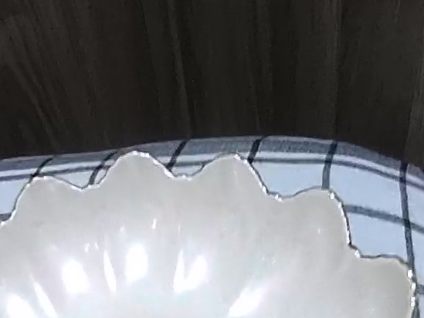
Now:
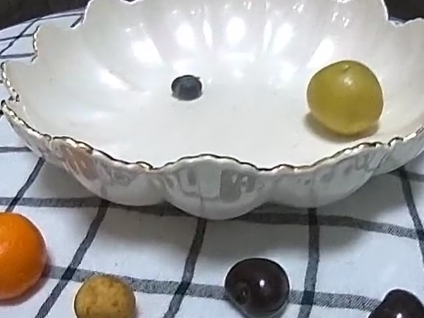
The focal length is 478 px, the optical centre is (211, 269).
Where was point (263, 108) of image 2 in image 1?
out of view
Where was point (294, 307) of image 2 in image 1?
out of view
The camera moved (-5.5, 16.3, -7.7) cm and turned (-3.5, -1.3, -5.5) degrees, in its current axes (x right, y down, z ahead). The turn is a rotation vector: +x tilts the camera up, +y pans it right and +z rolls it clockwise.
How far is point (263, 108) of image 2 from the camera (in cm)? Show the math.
Match in image 1: out of view, so can't triangulate
Depth by eye ≈ 31.5 cm
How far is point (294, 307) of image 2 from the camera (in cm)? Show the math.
Match in image 1: out of view, so can't triangulate
Depth by eye ≈ 21.7 cm
